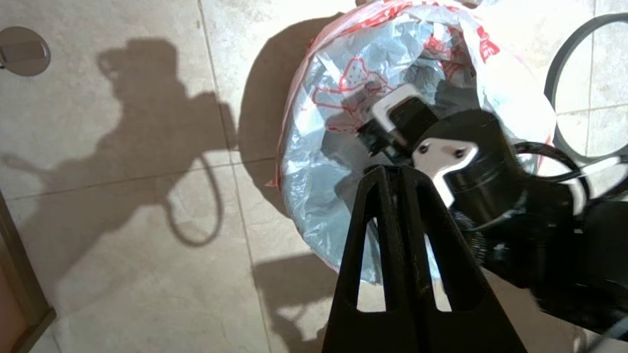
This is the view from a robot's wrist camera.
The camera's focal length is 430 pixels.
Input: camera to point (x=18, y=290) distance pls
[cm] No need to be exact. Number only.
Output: 65
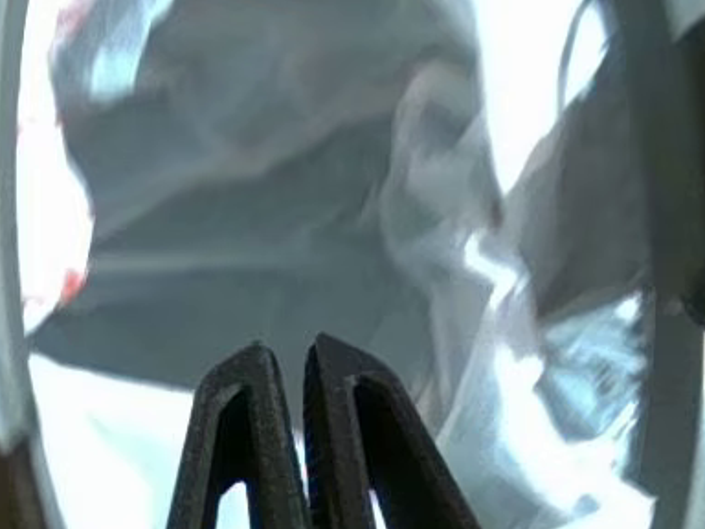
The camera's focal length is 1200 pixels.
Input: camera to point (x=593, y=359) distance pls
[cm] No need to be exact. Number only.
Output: 30
